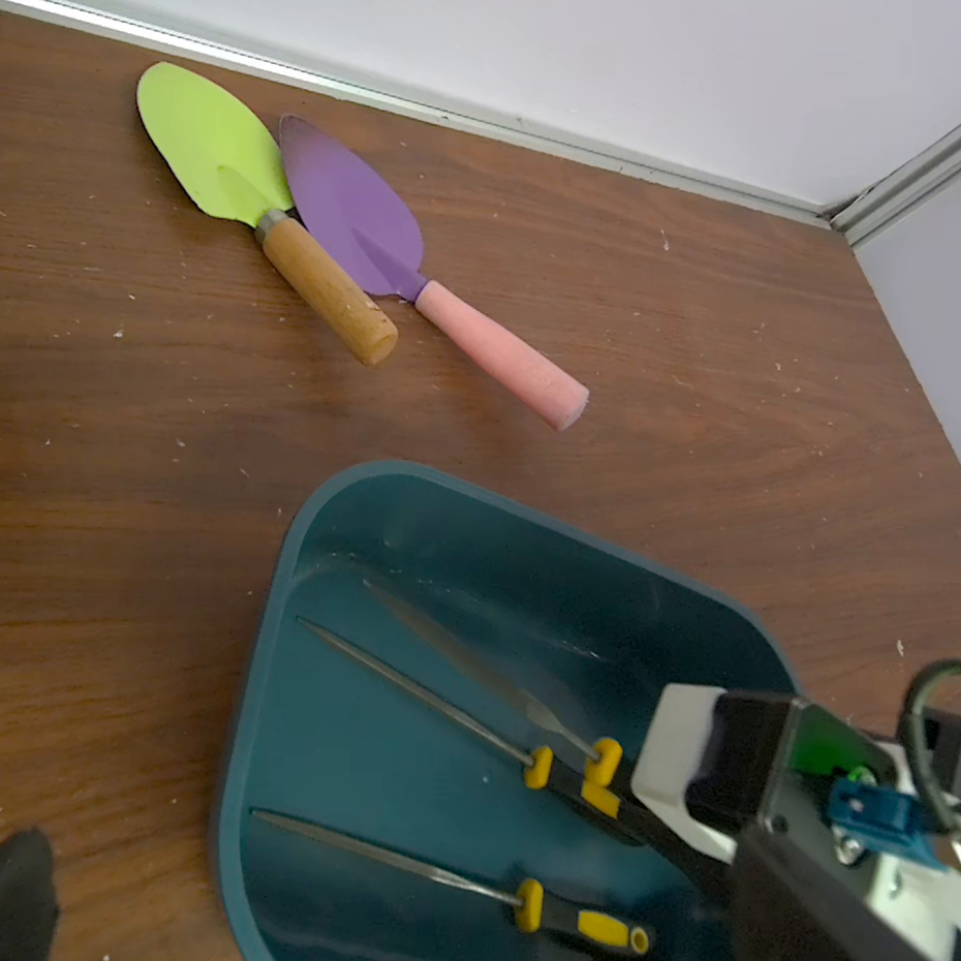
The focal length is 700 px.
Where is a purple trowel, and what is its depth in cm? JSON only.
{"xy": [359, 220], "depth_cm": 38.3}
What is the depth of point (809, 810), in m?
0.152
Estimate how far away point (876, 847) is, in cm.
15.7
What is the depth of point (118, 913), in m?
0.222
